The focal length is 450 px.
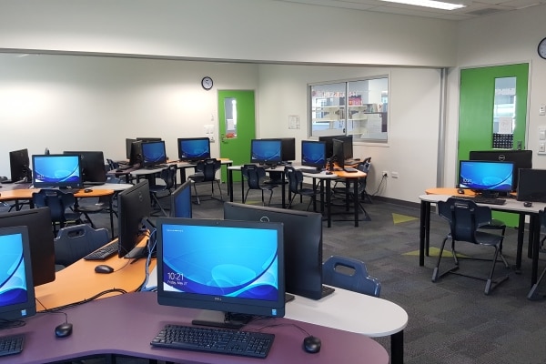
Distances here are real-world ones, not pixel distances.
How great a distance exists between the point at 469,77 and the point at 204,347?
6174mm

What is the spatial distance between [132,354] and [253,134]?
9531 millimetres

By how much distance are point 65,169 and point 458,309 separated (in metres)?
4.63

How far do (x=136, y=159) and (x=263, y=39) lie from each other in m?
3.60

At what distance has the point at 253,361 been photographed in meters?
1.64

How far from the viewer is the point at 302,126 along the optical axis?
32.2ft

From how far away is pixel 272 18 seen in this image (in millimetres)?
5309

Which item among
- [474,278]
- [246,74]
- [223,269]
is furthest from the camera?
[246,74]

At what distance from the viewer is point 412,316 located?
360 cm

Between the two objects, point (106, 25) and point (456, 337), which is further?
point (106, 25)

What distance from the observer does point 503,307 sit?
12.3 ft

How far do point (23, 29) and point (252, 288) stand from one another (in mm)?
3712

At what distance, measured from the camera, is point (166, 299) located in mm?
1986

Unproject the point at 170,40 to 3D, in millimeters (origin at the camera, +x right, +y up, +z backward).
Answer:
(-1098, 1518, -4785)

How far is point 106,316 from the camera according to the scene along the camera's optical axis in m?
2.03

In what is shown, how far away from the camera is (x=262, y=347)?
1.70 meters

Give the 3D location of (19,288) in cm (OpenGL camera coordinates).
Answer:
(-109, -45, -191)

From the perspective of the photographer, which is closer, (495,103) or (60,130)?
(495,103)

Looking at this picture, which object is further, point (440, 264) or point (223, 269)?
point (440, 264)

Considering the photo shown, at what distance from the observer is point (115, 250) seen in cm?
301

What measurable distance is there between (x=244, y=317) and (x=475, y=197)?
11.4 feet

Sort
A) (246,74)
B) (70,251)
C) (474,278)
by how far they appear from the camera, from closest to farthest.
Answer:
(70,251) < (474,278) < (246,74)

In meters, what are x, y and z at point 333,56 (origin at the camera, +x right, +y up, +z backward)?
(0.78, 1.60, -5.71)
